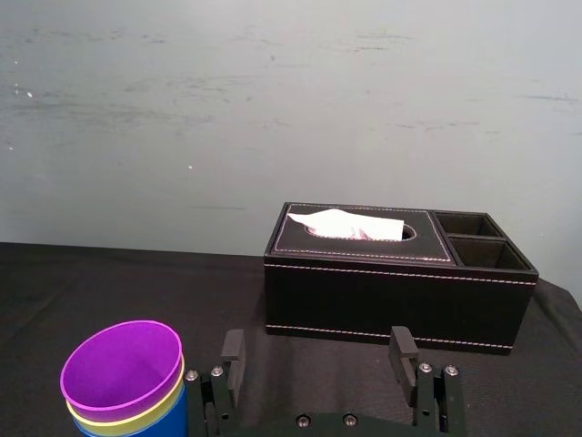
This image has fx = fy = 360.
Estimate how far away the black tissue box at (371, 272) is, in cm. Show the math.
True span ≈ 23.6 cm
Edge pixels: (265, 263), (534, 287)
Apparent span = sqrt((534 - 265)^2 + (287 - 263)^2) = 270 px
Distance = focal length * true span / apparent span = 360 * 23.6 / 270 = 31.5 cm
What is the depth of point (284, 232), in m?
0.364
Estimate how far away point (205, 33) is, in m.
0.626
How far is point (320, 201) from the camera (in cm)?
73.6
